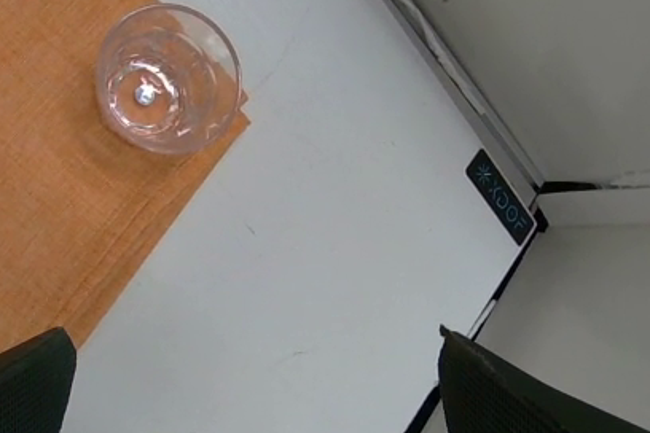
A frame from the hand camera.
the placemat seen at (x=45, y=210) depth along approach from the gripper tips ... 209 mm
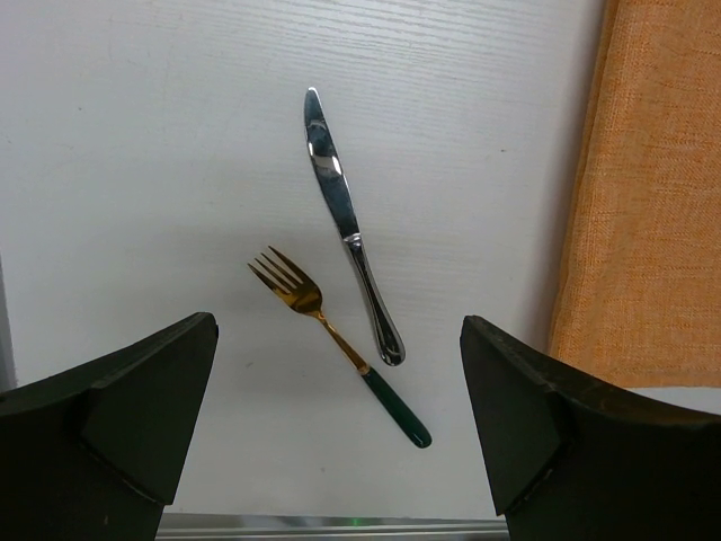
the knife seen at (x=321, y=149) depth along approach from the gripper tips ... 143 mm
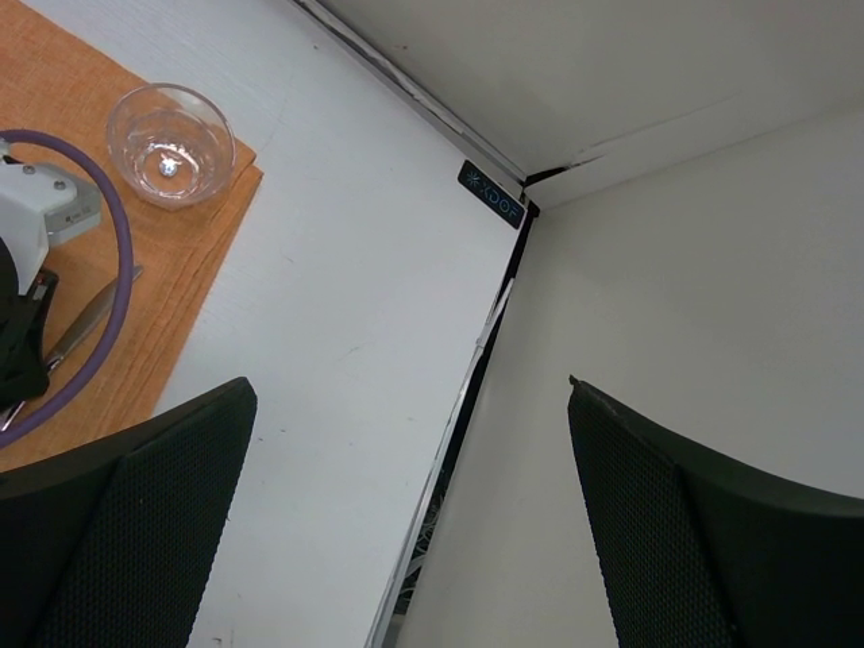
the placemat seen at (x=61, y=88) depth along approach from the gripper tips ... 322 mm
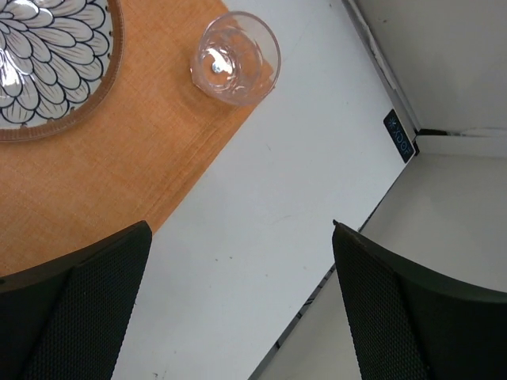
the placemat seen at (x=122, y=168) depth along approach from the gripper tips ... 156 mm
